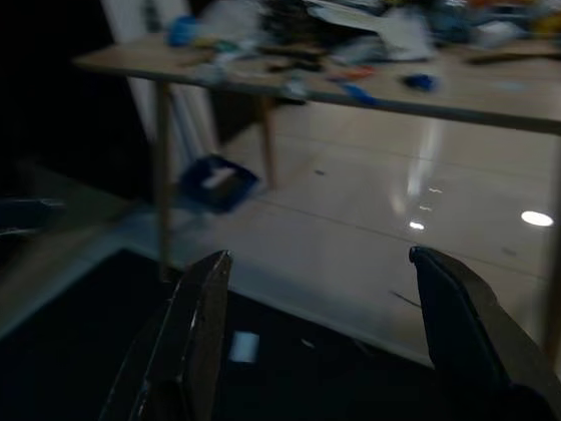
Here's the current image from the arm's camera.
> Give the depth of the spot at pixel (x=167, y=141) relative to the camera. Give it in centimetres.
97.9 cm.
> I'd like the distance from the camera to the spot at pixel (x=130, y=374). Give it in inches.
2.8 in.
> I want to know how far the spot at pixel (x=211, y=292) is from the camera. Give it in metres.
0.092 m.
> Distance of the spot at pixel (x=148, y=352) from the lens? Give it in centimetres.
7.4 cm.
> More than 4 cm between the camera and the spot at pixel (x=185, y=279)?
Yep.
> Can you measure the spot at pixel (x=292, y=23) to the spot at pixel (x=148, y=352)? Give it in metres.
0.808 m.
